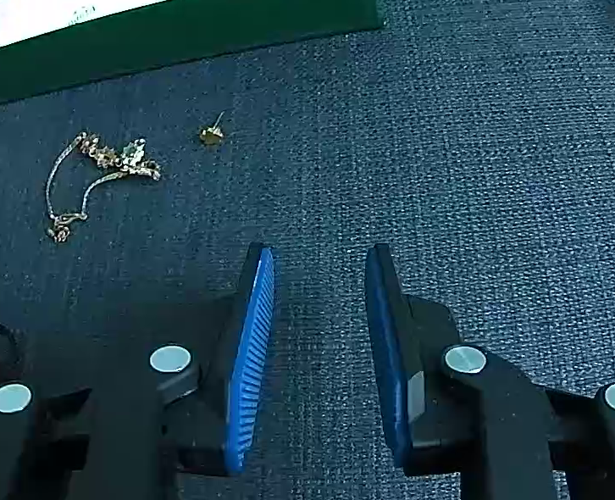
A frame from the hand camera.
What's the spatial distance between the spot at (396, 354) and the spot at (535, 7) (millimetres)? 164mm
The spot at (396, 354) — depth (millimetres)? 85mm or so.
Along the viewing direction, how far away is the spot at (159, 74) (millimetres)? About 201mm from the camera.
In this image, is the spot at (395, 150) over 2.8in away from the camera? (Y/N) Y
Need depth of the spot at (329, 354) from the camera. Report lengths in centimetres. The spot at (329, 354) sits about 15.0cm away.
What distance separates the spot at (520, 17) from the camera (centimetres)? Somewhere near 17.7cm.
